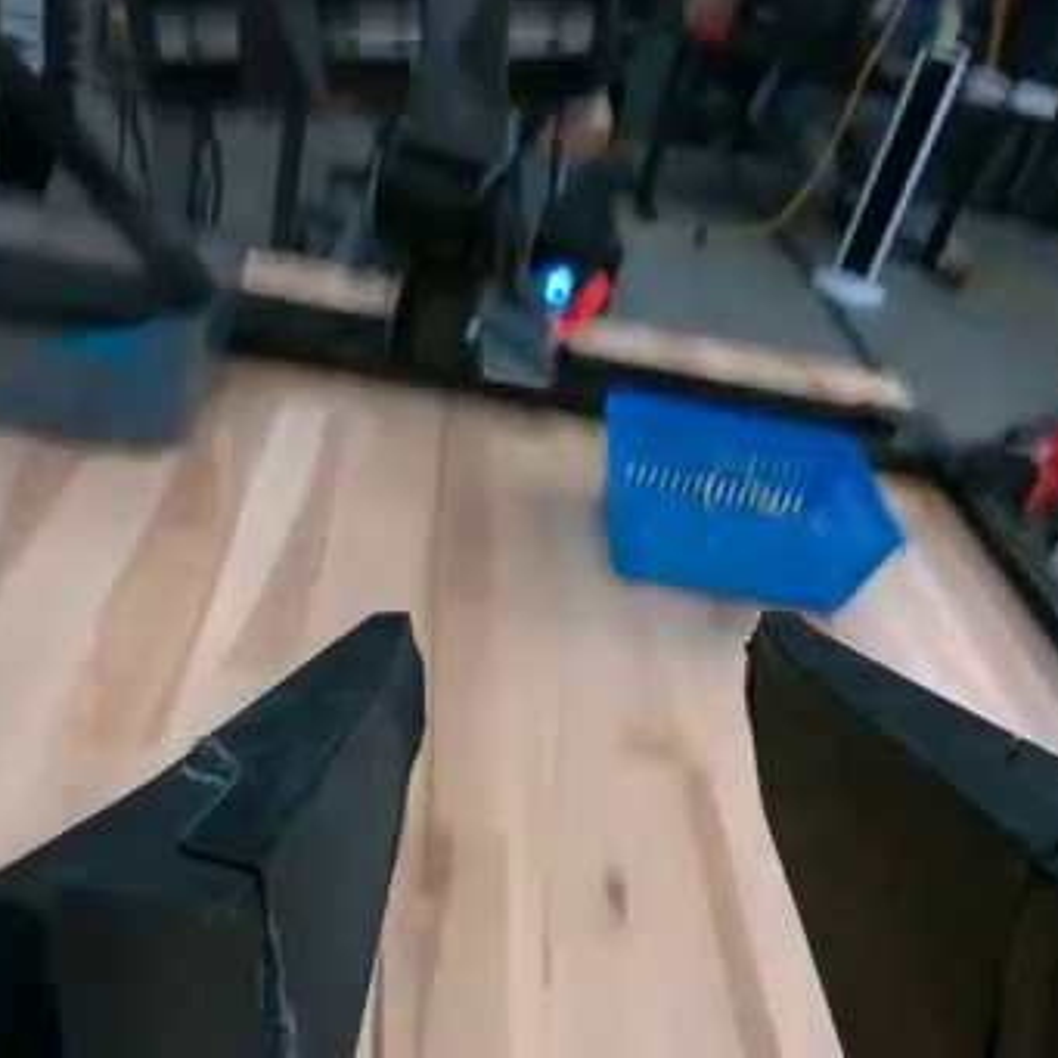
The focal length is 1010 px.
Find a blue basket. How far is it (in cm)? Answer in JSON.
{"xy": [789, 550], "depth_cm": 51.2}
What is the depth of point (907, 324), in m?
3.547
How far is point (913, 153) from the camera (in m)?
3.638
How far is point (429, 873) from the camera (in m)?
0.353
